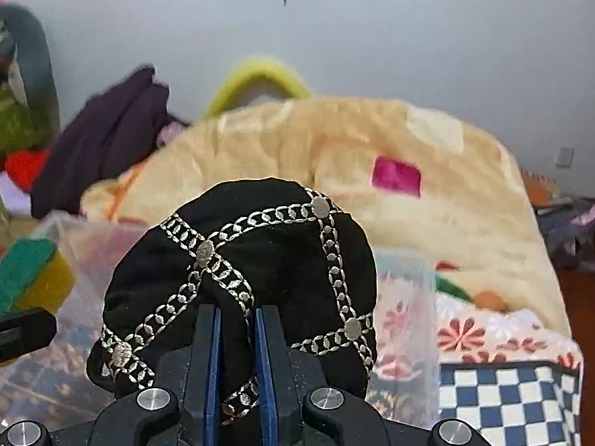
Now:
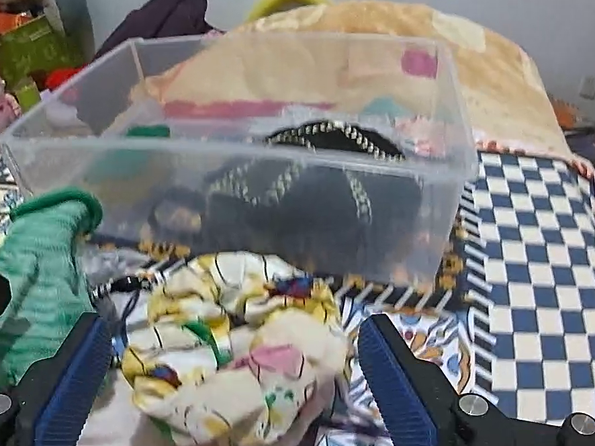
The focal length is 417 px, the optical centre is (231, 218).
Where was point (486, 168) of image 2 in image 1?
[458, 393]
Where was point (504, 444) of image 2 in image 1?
on the gripper
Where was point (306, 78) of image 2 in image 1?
hidden
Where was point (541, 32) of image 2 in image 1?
[517, 104]
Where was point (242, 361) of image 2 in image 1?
out of view
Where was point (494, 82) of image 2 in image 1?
[472, 189]
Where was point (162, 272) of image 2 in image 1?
out of view
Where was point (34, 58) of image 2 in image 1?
out of view
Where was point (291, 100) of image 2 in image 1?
hidden
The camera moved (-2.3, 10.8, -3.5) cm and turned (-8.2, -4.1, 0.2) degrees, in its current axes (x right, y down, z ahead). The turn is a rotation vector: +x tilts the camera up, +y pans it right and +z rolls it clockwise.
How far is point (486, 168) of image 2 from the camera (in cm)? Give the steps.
Match in image 1: (458, 393)
Lens distortion: too large to triangulate
Depth ≈ 24.4 cm
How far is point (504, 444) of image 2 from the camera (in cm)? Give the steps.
Match in image 1: it moves with the camera, so can't triangulate
Depth ≈ 5.6 cm
